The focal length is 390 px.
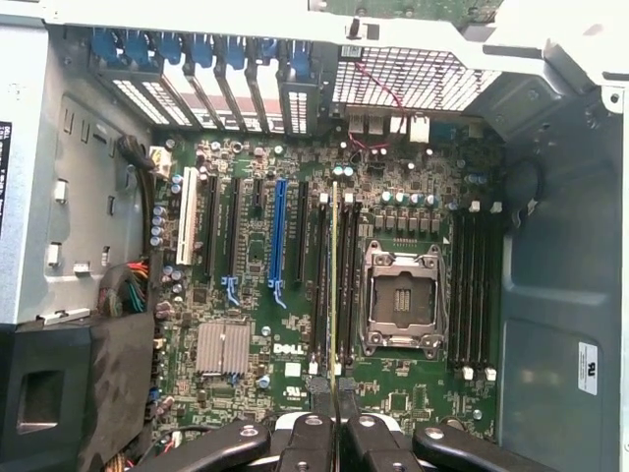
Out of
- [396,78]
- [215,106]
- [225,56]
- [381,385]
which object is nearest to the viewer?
[225,56]

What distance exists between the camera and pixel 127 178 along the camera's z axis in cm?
32.0

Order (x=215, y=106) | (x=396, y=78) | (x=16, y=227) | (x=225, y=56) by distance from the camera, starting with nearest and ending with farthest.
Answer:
(x=16, y=227)
(x=225, y=56)
(x=396, y=78)
(x=215, y=106)

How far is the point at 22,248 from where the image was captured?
207 mm

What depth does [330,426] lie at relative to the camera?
0.095 meters

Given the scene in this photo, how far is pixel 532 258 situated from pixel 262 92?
0.254m

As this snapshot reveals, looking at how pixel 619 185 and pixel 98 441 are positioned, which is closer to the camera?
pixel 619 185

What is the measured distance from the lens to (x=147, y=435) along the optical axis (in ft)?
1.097

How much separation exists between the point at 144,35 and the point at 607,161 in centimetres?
30.0

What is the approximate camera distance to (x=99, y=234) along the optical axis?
0.283 m

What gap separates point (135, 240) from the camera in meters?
0.340

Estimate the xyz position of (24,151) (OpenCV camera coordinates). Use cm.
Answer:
(-15.9, -4.9, 21.1)

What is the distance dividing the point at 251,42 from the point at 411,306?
9.89 inches

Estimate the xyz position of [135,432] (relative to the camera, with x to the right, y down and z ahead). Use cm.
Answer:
(-14.2, 15.3, 30.6)

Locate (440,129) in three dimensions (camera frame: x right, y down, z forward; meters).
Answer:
(0.118, -0.103, 0.359)

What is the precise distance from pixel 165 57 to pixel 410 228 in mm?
239

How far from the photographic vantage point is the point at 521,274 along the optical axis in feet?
1.102

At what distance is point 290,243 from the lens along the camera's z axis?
1.172 feet

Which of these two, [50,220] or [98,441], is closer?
[50,220]

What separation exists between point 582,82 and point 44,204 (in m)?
0.323

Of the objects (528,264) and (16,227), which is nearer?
(16,227)

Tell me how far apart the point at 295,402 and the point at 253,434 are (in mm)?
284

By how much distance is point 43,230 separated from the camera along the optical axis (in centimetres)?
22.2
